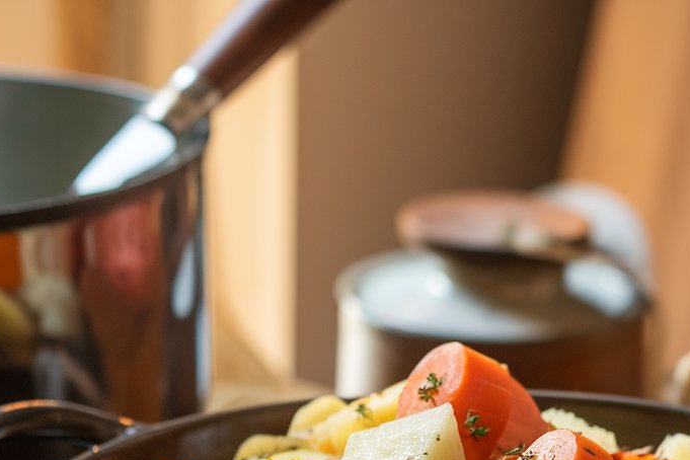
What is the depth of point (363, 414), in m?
0.861
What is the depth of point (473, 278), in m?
1.135
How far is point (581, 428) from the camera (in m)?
0.879
